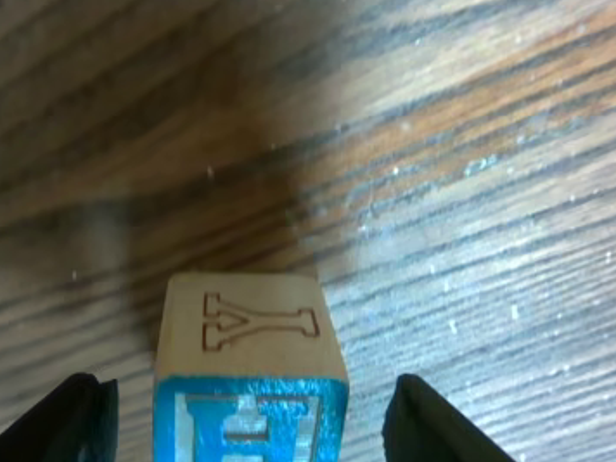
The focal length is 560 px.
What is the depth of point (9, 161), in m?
0.10
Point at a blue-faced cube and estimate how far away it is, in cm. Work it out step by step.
Pixel: (251, 393)
Edges: (154, 392), (346, 392)
Span in the image = 346 − 154 = 192 px
True span ≈ 3.0 cm
Depth = focal length × true span ÷ span in the image = 560 × 3.0 ÷ 192 = 8.8 cm
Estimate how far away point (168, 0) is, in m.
0.09
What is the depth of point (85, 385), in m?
0.09
